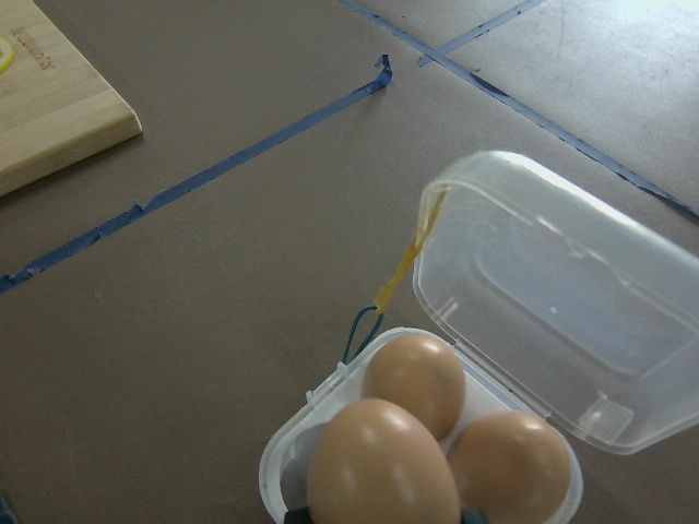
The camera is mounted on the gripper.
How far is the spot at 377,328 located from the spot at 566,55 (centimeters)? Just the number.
31.6

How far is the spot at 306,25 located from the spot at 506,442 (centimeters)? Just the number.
39.0

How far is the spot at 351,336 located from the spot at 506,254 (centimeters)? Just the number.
9.6

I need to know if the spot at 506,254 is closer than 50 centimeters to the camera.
Yes.

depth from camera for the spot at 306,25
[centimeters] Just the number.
44.5

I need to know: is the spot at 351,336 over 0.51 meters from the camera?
No.

